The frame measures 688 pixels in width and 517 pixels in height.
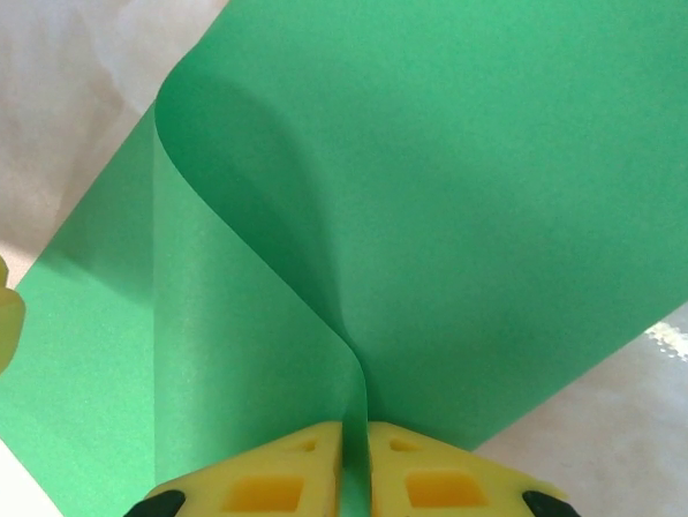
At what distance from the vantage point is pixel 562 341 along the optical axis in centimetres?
7.9

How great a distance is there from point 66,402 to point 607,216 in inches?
4.82

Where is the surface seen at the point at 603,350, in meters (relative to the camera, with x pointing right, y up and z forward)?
(0.045, -0.016, 0.077)

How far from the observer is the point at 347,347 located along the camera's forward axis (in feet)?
0.291

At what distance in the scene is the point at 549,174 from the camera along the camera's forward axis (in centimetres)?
7.6

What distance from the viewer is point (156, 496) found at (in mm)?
61

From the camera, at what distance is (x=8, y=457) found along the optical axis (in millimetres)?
117

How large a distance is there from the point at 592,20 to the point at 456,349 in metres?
0.059

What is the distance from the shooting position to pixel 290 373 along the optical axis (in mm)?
91

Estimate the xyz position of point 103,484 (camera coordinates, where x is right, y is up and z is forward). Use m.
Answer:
(-0.059, -0.055, 0.109)

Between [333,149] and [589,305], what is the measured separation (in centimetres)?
5.3

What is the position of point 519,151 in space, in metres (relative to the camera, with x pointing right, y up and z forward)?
(0.030, 0.018, 0.076)

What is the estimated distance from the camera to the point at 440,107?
0.079 m

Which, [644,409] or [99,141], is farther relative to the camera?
[99,141]

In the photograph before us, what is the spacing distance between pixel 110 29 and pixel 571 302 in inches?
4.11

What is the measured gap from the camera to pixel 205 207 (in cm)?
9.1

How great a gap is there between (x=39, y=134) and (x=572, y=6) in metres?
0.109

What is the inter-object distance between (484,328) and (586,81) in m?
0.044

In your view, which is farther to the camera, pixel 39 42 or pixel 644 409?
pixel 39 42

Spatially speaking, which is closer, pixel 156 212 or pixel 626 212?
pixel 626 212

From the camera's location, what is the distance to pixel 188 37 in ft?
0.295
